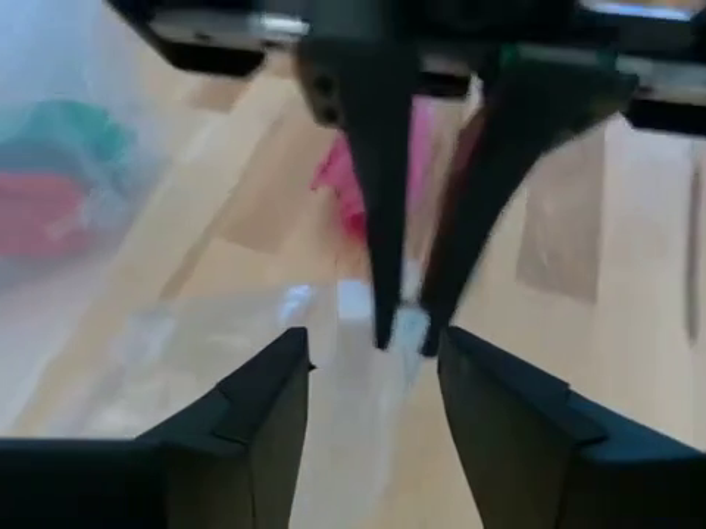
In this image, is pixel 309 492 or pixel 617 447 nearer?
pixel 617 447

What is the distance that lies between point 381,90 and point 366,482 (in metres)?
0.172

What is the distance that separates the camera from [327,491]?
212 mm

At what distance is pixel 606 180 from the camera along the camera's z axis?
32.2 cm

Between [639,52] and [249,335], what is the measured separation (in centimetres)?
20.4

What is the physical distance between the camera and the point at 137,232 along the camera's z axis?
29.1 centimetres

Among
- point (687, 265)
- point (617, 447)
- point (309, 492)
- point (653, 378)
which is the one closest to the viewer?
point (617, 447)

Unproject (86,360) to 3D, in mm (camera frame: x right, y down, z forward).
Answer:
(-143, 52, 243)

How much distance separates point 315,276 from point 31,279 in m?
0.170

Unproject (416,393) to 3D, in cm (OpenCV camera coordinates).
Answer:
(3.1, 6.4, 23.9)

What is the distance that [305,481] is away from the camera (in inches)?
8.44

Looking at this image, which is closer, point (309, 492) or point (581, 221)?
point (309, 492)

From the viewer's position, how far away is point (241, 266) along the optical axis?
0.279 meters

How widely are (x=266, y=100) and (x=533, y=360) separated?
0.265 m

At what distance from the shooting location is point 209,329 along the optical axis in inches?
10.05

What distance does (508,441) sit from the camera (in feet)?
0.240

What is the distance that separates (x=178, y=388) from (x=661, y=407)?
237 mm

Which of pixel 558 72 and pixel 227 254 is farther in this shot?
pixel 227 254

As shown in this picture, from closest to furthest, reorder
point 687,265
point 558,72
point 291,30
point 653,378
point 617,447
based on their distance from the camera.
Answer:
point 617,447, point 558,72, point 291,30, point 653,378, point 687,265

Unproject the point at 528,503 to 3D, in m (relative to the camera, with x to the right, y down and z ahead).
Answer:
(0.025, 0.034, 0.068)

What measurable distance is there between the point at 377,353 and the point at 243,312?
0.077 m

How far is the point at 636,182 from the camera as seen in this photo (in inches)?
12.67

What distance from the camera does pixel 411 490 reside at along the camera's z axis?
8.42 inches
